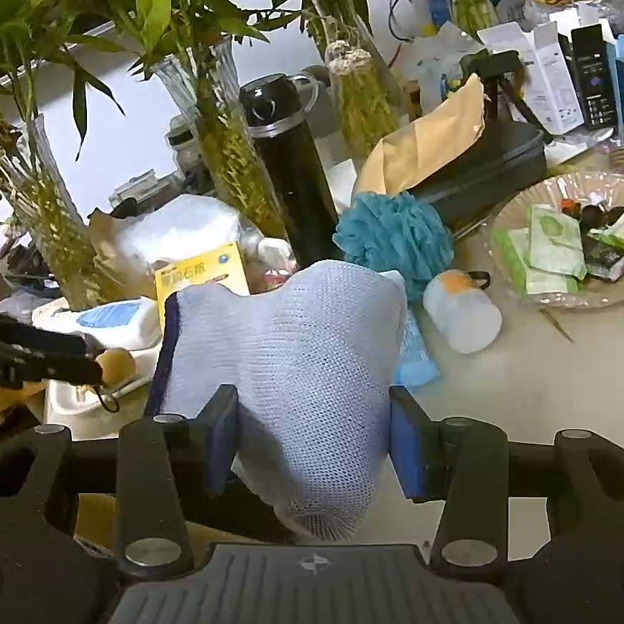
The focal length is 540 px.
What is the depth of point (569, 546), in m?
0.053
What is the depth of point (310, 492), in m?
0.121
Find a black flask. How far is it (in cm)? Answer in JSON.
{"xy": [270, 102], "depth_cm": 52.6}
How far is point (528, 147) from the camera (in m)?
0.589
